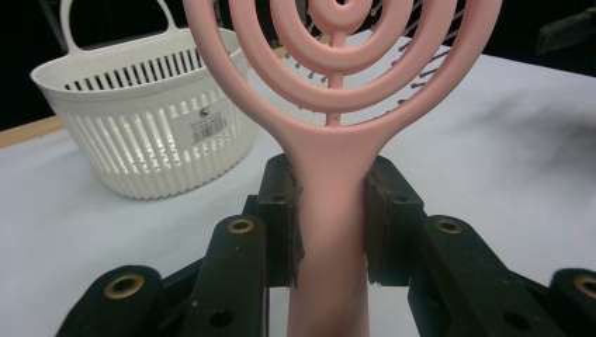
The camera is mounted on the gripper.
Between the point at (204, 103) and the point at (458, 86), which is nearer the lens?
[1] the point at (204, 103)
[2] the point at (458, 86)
[1] the point at (204, 103)
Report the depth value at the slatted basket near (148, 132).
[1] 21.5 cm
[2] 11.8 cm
[1] 21.5 cm
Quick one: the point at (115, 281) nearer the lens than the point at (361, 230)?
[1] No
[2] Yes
[2] Yes
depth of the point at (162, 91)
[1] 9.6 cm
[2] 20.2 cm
[2] 20.2 cm
